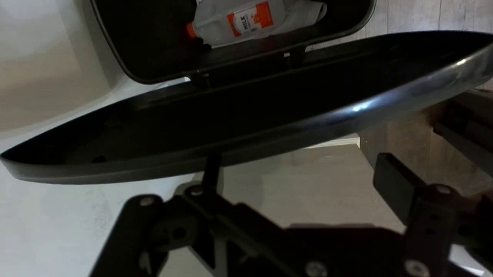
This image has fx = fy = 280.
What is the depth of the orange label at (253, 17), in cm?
68.7
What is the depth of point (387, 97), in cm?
15.2
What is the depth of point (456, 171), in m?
1.100
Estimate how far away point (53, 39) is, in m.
0.409
